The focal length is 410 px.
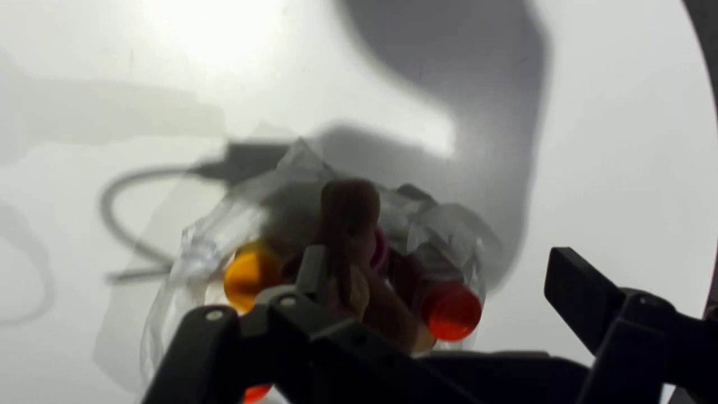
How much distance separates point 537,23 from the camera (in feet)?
1.22

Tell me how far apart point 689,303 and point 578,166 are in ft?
0.90

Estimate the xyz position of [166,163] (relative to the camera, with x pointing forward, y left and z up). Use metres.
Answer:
(0.334, 0.158, 0.033)

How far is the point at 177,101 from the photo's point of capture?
32.3cm

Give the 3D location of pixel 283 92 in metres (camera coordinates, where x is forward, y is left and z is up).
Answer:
(0.339, 0.064, 0.092)

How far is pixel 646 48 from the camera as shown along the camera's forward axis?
40.6cm

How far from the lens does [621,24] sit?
39.2 cm

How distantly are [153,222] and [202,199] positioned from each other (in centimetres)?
4.4

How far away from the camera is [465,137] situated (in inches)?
15.27

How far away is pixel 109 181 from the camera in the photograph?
1.074 feet

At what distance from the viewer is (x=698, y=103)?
0.44 meters

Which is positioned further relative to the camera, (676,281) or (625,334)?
(676,281)

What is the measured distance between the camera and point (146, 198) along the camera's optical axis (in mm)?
337

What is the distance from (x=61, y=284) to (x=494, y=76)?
415mm

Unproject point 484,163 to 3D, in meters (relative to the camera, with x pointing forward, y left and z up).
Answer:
(0.401, -0.121, 0.040)

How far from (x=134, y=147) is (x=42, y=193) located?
7.8 centimetres

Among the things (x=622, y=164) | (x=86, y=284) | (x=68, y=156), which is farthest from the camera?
(x=622, y=164)

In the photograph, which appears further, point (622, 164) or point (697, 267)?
point (697, 267)

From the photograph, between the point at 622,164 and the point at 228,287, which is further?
the point at 622,164

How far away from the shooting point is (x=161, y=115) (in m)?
0.32

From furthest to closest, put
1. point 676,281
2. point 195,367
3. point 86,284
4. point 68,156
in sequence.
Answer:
point 676,281 > point 86,284 > point 68,156 > point 195,367

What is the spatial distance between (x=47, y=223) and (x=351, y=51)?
0.28m

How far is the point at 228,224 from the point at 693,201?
51.3 cm
